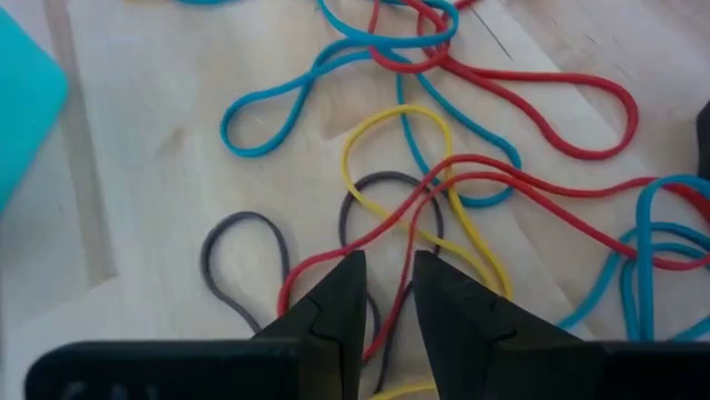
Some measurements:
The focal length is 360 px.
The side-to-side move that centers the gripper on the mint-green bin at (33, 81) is six inches to the left.
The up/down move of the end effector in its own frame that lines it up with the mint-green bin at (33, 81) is two inches up.
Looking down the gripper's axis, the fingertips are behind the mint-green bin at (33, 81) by two inches.
